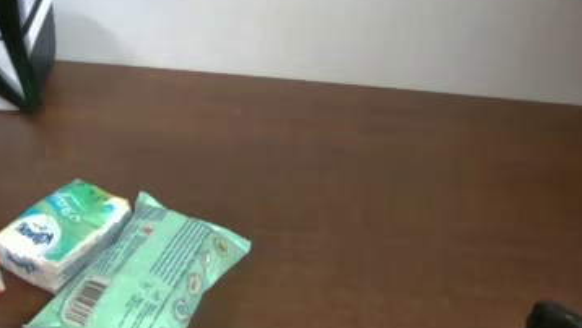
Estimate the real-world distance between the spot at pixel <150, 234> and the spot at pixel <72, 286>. The distance is about 5.4 centimetres.
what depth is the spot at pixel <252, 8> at The camera is 58.2 centimetres from the spot at pixel <252, 8>.
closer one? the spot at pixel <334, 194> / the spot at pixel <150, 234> Should be the spot at pixel <150, 234>.
